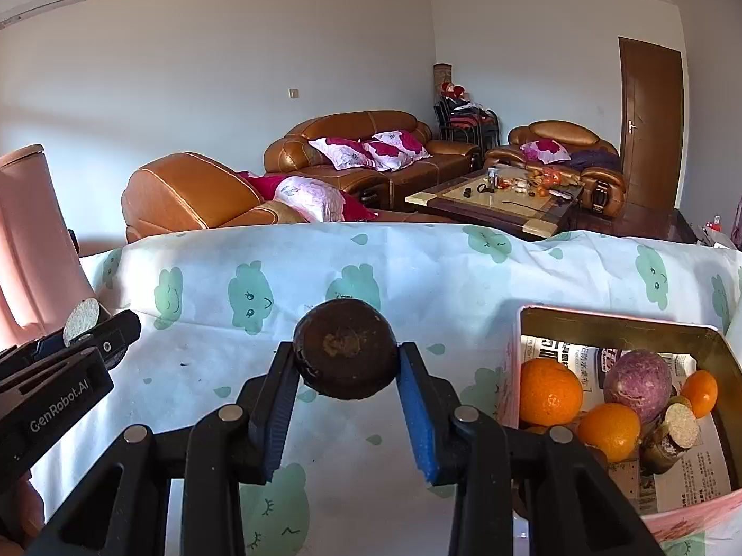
Compared to 1.7 centimetres, is the dark brown round fruit wider?
yes
Which of these is closer to the viewer: the coffee table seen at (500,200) or the dark brown round fruit?
the dark brown round fruit
How much distance lies between the coffee table and the dark brown round fruit seen at (345,356), point to point? Round it. Don't use digits.
one hundred seventy centimetres
